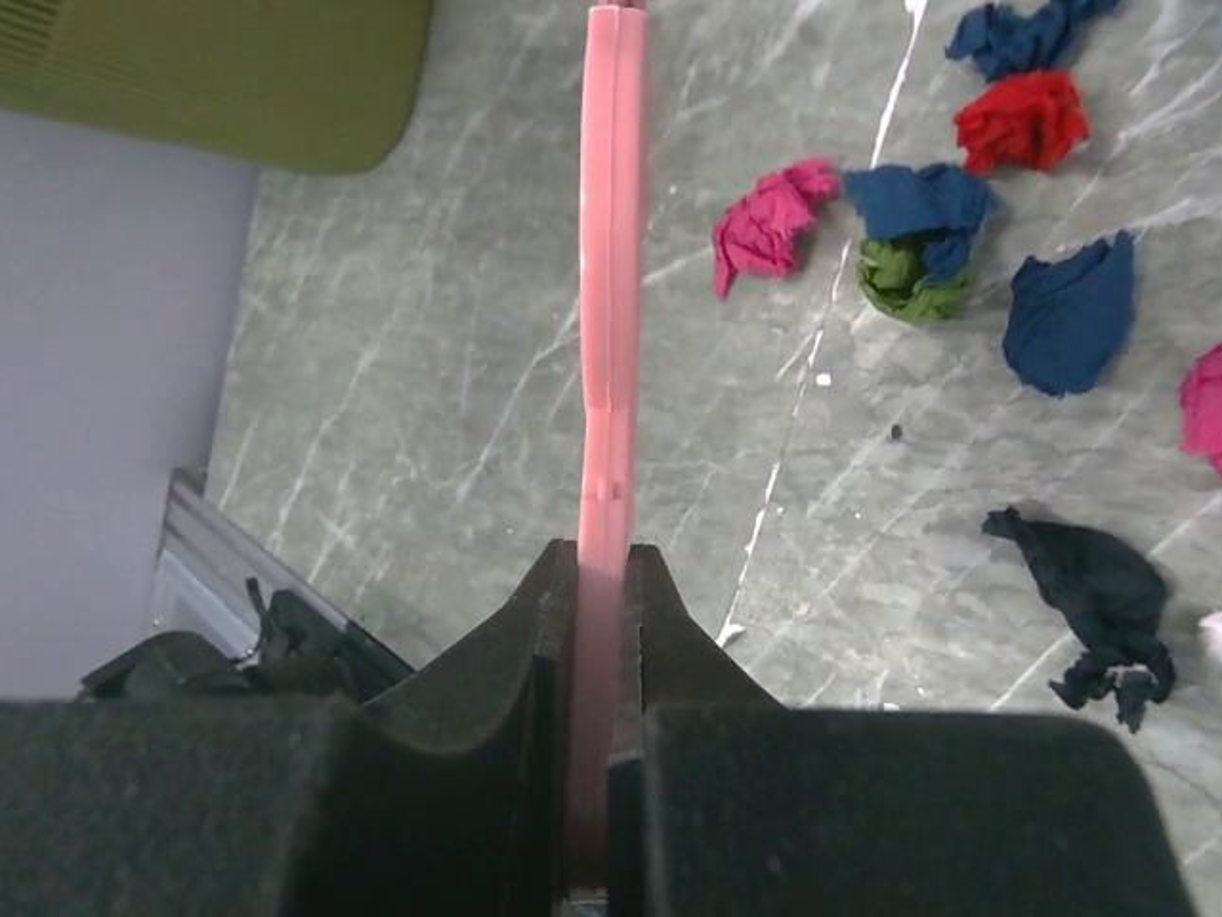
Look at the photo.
Let's figure out how wide the blue scrap @ (1072, 319) is. Roughly is fine. Spell it out.
Forty millimetres
Farther one, the blue scrap @ (1072, 319) or the pink brush @ (615, 39)?
The blue scrap
Estimate, in the real 3D scene, the distance from the blue scrap @ (1072, 319) to the pink brush @ (615, 39). Roughly is fine. Spell it out.
Two hundred eleven millimetres
